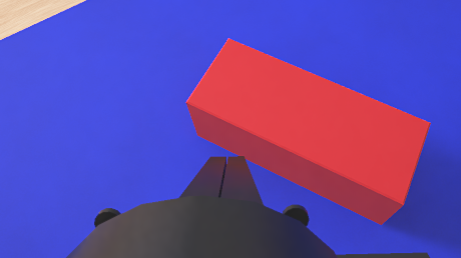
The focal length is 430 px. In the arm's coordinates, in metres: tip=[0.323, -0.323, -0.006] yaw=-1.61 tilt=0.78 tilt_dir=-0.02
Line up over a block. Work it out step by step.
Block: at (309, 130)
Where the gripper would land if lowered vertically: (239, 214)
Gap right in the picture ≈ 0.033 m
Gap up in the picture ≈ 0.026 m
Picture right, in the arm's axes = (cos(yaw), sin(yaw)) = (cos(-1.61), sin(-1.61)) = (-0.039, -0.999)
Picture up, in the arm's axes = (-sin(yaw), cos(yaw)) = (0.999, -0.039)
Move = gap right × picture right + gap up × picture up = 0.033 × (-0.039, -0.999) + 0.026 × (0.999, -0.039) = (0.025, -0.034) m
New position = tip + move = (0.323, -0.323) + (0.025, -0.034) = (0.348, -0.357) m
Distance to move = √(0.025² + (-0.034)²) = 0.042 m
Lined up to begin with (within 0.02 m)? 0.042 ≥ 0.02, so no
